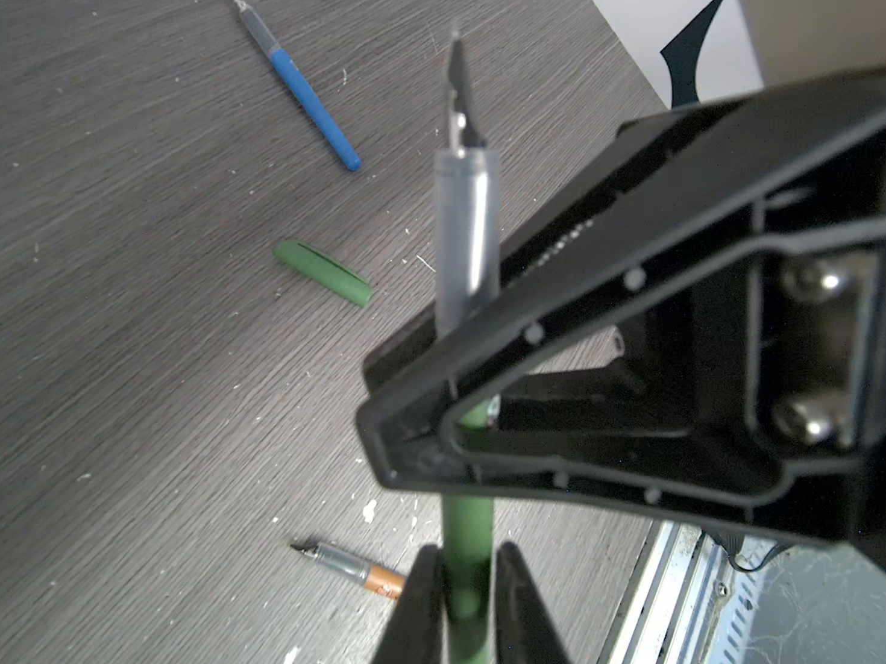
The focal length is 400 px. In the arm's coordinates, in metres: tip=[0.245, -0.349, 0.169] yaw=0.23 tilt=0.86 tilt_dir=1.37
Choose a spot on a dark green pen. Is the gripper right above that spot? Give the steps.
Dark green pen: at (468, 534)
Spot straight below the gripper: (462, 572)
Error right in the picture ~ -0.008 m
Error up in the picture ~ 0.011 m
Picture right, in the arm's axes = (cos(yaw), sin(yaw)) = (cos(0.23), sin(0.23)) = (0.974, 0.228)
Picture up, in the arm's axes = (-sin(yaw), cos(yaw)) = (-0.228, 0.974)
Move = error right * picture right + error up * picture up = -0.008 * (0.974, 0.228) + 0.011 * (-0.228, 0.974) = (-0.010, 0.009) m
Target = tip + move = (0.245, -0.349) + (-0.010, 0.009) = (0.235, -0.340) m
Length of the move = sqrt((-0.010)**2 + 0.009**2) = 0.013 m
Lined up (within 0.02 m)? 0.013 < 0.02, so yes
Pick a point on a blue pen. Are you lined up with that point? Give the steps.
Blue pen: at (304, 93)
Spot straight below the gripper: (462, 572)
Error right in the picture ~ -0.046 m
Error up in the picture ~ 0.240 m
Picture right, in the arm's axes = (cos(yaw), sin(yaw)) = (cos(0.23), sin(0.23)) = (0.974, 0.228)
Picture up, in the arm's axes = (-sin(yaw), cos(yaw)) = (-0.228, 0.974)
Move = error right * picture right + error up * picture up = -0.046 * (0.974, 0.228) + 0.240 * (-0.228, 0.974) = (-0.100, 0.223) m
Target = tip + move = (0.245, -0.349) + (-0.100, 0.223) = (0.145, -0.126) m
Length of the move = sqrt((-0.100)**2 + 0.223**2) = 0.244 m
Lined up (within 0.02 m)? 0.244 >= 0.02, so no
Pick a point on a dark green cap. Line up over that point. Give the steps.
Dark green cap: at (323, 272)
Spot straight below the gripper: (462, 572)
Error right in the picture ~ -0.023 m
Error up in the picture ~ 0.129 m
Picture right, in the arm's axes = (cos(yaw), sin(yaw)) = (cos(0.23), sin(0.23)) = (0.974, 0.228)
Picture up, in the arm's axes = (-sin(yaw), cos(yaw)) = (-0.228, 0.974)
Move = error right * picture right + error up * picture up = -0.023 * (0.974, 0.228) + 0.129 * (-0.228, 0.974) = (-0.052, 0.120) m
Target = tip + move = (0.245, -0.349) + (-0.052, 0.120) = (0.193, -0.229) m
Length of the move = sqrt((-0.052)**2 + 0.120**2) = 0.131 m
Lined up to begin with (within 0.02 m)? 0.131 >= 0.02, so no
